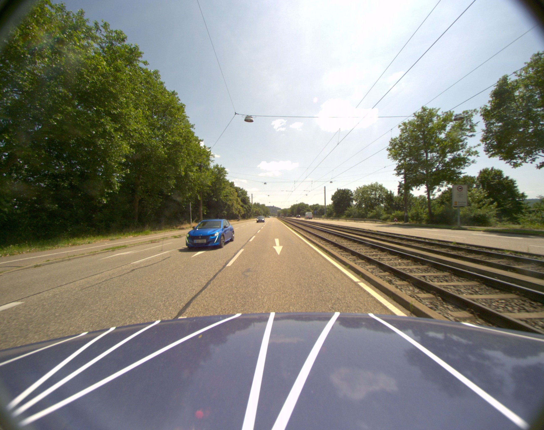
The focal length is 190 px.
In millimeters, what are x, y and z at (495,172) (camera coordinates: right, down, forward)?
(43947, -8877, 37696)

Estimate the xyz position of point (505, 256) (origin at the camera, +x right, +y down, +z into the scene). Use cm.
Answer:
(834, 140, 685)

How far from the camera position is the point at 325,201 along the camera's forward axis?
7526 cm

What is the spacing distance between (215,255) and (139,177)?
20418 mm

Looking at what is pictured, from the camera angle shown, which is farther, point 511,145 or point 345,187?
point 345,187

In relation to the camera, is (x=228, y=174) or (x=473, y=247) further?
(x=228, y=174)

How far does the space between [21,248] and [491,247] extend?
23732 mm

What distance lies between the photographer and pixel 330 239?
1258 cm

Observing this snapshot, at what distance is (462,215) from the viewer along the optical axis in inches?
1012

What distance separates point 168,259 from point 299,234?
947 cm

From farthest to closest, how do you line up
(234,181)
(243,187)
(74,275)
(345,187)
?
(243,187) → (234,181) → (345,187) → (74,275)

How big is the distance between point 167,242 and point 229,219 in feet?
130

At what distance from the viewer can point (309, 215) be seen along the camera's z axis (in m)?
70.3

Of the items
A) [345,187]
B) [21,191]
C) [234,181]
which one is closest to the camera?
[21,191]

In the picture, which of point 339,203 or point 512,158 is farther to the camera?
point 339,203

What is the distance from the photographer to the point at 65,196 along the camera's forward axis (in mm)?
16422

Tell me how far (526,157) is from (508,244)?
45.0 feet

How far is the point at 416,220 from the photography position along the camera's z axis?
1269 inches

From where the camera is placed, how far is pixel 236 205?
54.6 metres

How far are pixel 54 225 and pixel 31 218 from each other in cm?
123

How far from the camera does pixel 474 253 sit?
282 inches

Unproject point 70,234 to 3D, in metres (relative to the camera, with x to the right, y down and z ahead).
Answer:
(-15.60, 1.29, 14.70)

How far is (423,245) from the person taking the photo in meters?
9.49
